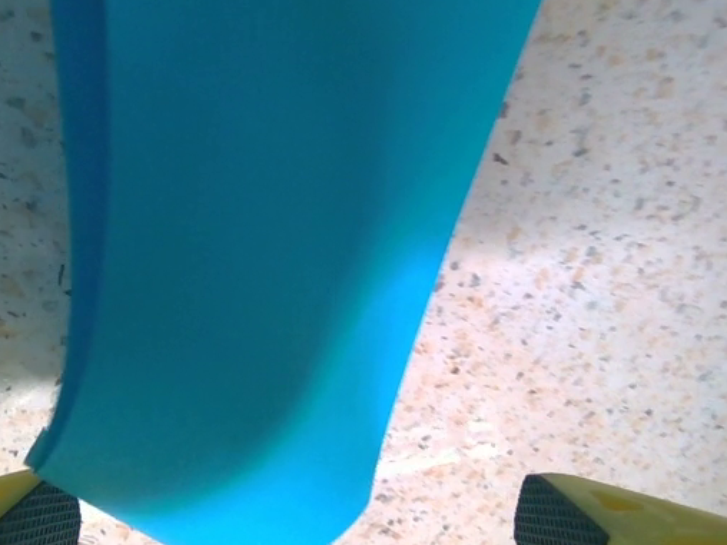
Using the gripper's own axes, the move from the fingertips to the teal paper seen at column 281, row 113 is 0.3 cm left, 5.7 cm up and 3.2 cm forward.
